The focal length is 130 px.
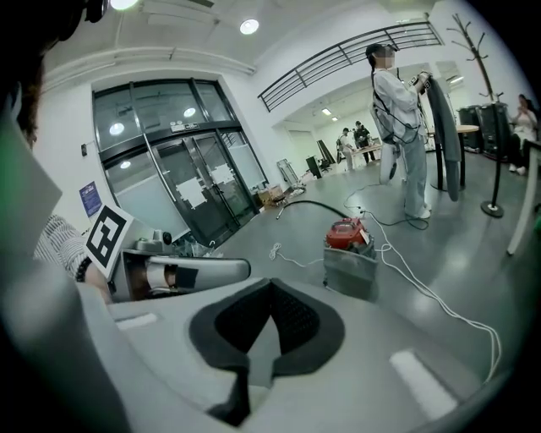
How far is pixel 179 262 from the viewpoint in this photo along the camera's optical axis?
9.5cm

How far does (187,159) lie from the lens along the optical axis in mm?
2252

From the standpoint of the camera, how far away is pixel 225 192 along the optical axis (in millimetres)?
2828

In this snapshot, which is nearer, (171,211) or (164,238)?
(164,238)

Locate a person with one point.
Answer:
[398, 111]

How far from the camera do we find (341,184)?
2.654 meters

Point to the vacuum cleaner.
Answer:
(349, 241)

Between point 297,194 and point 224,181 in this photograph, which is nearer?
point 224,181

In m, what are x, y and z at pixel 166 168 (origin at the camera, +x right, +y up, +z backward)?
(-1.976, 0.874, -1.944)

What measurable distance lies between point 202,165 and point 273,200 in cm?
186.9

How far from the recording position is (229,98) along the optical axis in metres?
2.973

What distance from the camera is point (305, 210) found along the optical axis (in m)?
2.297

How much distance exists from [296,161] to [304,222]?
344.5 centimetres

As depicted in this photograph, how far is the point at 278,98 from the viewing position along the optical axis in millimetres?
3305

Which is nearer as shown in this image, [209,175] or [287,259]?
[287,259]

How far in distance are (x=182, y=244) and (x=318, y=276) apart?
2.391 m

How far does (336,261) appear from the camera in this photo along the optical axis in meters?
0.608

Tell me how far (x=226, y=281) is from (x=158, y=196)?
267.9cm

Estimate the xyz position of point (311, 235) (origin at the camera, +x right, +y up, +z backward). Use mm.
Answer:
(508, -257, -1530)
